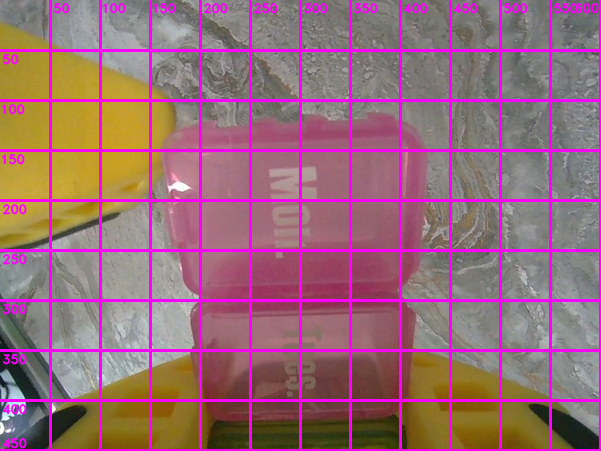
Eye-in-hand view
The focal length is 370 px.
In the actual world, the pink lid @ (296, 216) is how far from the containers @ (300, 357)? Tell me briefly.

Just about 26 mm.

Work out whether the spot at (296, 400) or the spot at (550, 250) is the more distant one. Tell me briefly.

the spot at (550, 250)

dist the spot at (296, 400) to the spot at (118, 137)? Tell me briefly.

roughly 62 mm

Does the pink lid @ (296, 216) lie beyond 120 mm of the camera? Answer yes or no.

No.

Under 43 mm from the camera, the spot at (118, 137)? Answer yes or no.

No.

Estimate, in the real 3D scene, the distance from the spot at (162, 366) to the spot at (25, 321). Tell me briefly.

About 361 mm, straight-line.

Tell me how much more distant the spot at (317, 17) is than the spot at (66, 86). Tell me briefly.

Looks like 167 mm.

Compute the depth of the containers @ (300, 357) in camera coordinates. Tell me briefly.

Roughly 66 mm from the viewpoint.

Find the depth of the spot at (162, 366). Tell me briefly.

80 mm, roughly.

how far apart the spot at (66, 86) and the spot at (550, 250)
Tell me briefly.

Around 199 mm.

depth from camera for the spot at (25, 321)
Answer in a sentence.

It's 347 mm away.

